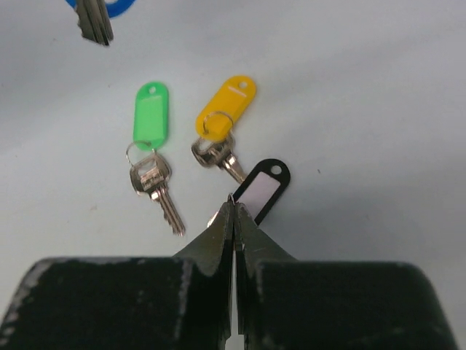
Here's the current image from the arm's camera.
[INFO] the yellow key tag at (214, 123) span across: 2 centimeters.
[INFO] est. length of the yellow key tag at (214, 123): 5 centimeters.
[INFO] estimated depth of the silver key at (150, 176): 17 centimeters.
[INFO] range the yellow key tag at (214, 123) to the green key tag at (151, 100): 4 centimeters.
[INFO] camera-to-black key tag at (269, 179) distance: 16 centimeters.
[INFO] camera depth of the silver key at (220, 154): 17 centimeters.
